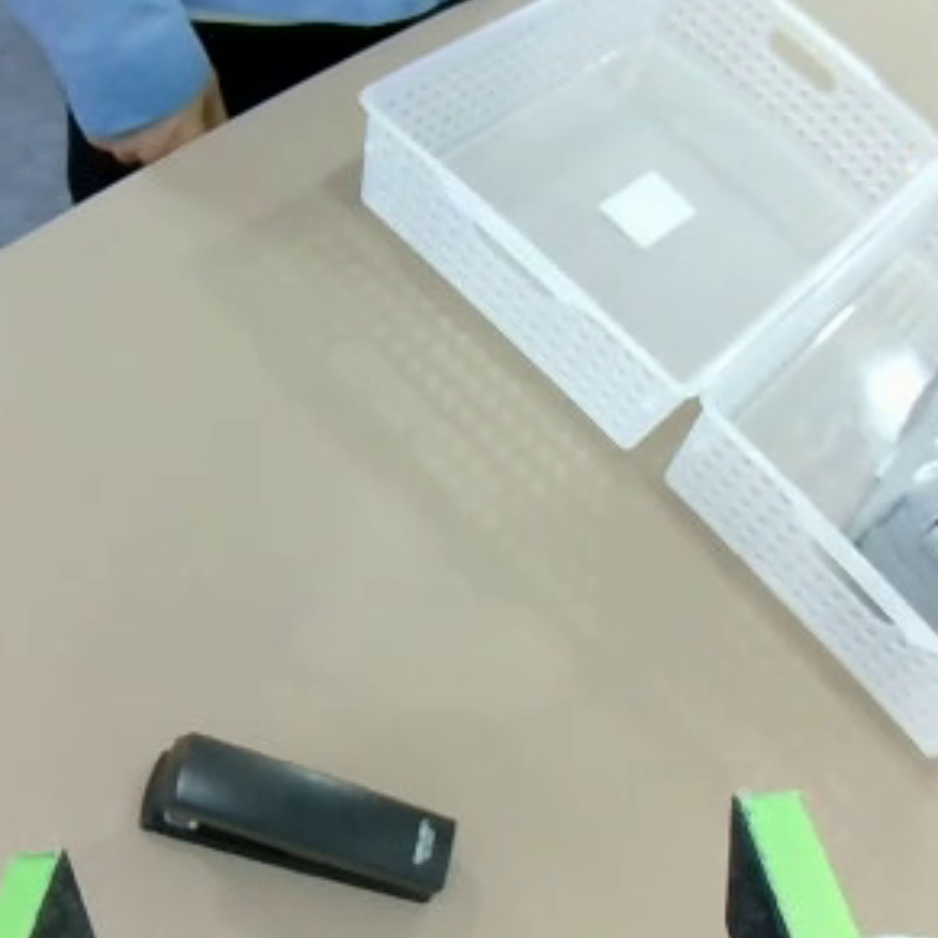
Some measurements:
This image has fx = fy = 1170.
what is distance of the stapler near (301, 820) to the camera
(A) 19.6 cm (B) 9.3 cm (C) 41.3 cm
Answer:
(C) 41.3 cm
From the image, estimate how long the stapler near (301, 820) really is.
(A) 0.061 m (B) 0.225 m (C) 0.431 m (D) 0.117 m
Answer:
(D) 0.117 m
